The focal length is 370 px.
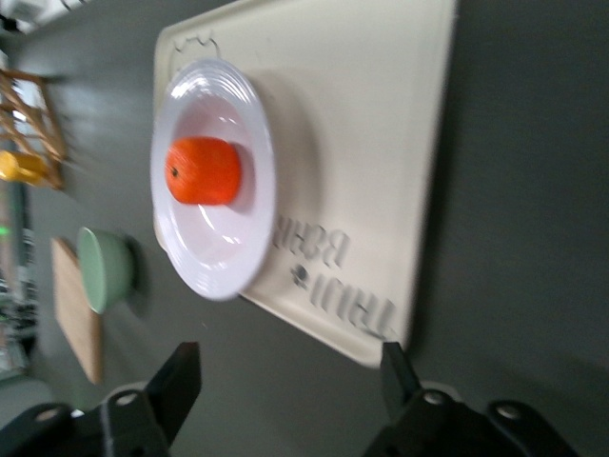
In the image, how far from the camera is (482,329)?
8.24 inches

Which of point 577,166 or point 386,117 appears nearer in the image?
point 577,166

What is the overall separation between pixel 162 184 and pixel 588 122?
15.57 inches

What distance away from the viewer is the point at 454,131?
0.692 ft

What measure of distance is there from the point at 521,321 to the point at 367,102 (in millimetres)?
163

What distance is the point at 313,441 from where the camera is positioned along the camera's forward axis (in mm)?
321

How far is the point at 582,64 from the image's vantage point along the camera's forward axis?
0.548 ft

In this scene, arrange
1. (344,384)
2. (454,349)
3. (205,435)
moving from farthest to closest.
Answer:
(205,435), (344,384), (454,349)

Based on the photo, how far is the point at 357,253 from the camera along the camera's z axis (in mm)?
266

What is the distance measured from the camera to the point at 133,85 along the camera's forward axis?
0.536 meters

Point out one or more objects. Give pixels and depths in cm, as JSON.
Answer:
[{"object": "plate", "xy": [217, 262], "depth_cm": 35.6}, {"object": "tray", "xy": [381, 143], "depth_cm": 24.5}]

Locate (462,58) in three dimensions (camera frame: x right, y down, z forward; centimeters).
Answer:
(8.7, -9.6, 20.4)

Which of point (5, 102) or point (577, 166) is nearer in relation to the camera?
point (577, 166)

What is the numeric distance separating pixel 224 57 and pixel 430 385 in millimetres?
341

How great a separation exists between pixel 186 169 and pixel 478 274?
0.240 m

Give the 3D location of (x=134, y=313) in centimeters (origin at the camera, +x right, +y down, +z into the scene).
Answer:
(-29.0, 14.1, 61.6)

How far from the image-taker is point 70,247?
0.889 meters

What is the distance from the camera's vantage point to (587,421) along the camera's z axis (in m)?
0.178
